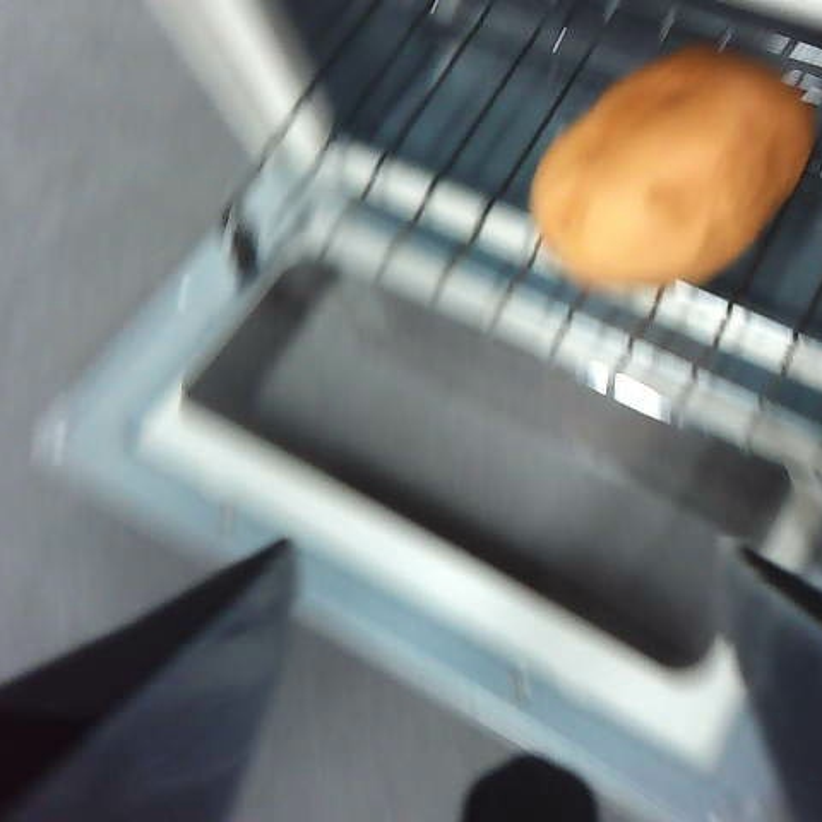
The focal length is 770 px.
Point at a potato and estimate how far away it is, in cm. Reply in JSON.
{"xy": [672, 166], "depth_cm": 21.8}
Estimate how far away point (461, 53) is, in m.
0.35
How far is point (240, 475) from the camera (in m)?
0.28
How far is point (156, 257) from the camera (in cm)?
36.1
